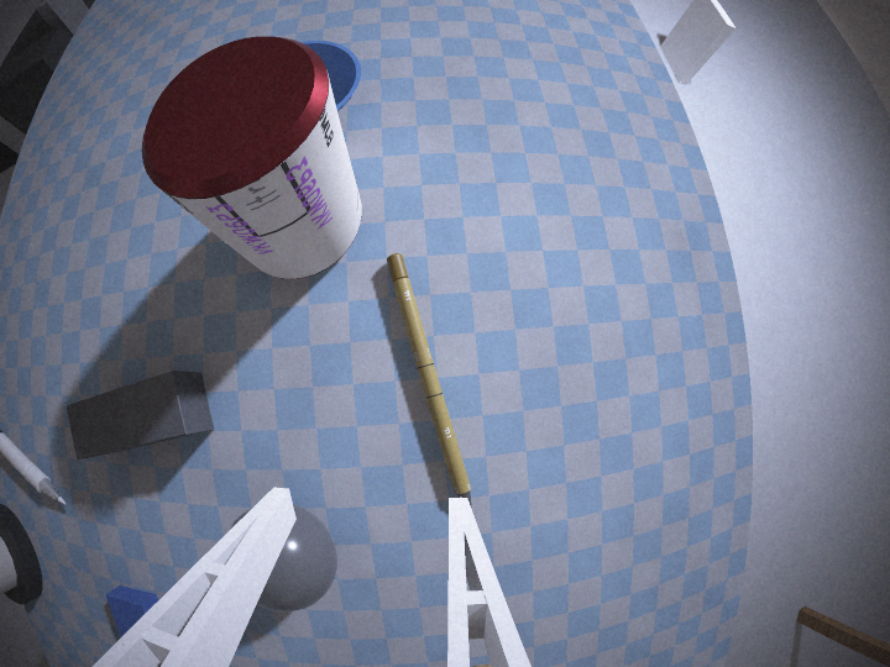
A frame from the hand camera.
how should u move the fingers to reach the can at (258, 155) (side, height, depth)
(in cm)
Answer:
3.9 cm to the left, 8.7 cm up, 4.1 cm forward
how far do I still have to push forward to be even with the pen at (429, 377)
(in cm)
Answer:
11.7 cm
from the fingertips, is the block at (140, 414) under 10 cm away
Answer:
Nope
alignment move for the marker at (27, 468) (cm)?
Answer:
28.8 cm to the left, 7.5 cm down
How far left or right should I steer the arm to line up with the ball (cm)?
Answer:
4.5 cm to the left
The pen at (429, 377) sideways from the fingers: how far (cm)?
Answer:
0.8 cm to the right
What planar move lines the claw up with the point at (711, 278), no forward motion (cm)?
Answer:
19.9 cm to the right, 4.2 cm up
